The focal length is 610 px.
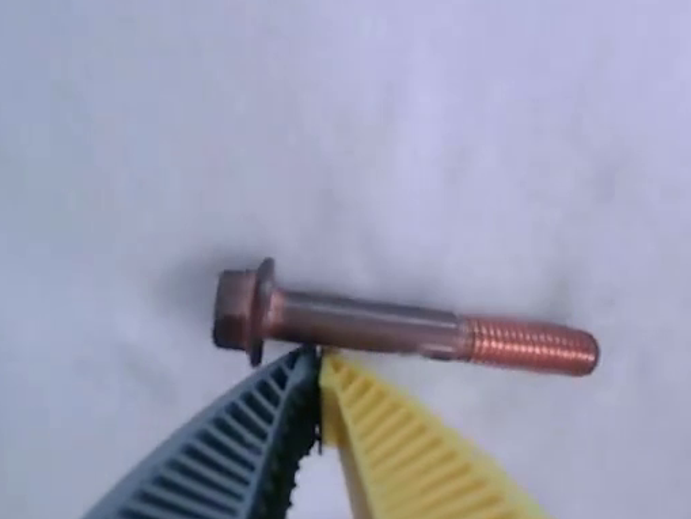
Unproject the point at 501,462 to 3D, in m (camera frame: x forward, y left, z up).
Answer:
(0.138, -0.035, -0.046)

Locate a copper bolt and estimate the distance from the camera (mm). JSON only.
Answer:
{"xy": [369, 321], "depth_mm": 123}

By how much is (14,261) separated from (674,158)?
0.430 feet

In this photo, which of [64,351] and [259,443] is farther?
[64,351]

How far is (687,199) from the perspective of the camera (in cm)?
11.9

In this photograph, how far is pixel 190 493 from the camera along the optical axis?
0.287ft

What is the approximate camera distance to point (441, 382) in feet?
0.43

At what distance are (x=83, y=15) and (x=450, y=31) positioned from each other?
66mm

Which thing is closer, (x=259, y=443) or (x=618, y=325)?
(x=259, y=443)

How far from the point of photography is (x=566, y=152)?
11.6cm

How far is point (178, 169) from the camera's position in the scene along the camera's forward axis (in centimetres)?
11.9

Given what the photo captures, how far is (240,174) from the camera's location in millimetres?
119

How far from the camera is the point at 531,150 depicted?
116 mm

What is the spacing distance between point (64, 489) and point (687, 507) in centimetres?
14.2

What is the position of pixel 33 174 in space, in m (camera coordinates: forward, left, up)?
(0.119, 0.060, 0.016)

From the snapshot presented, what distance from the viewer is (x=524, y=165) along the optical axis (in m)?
0.12

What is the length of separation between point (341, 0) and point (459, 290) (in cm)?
6.0
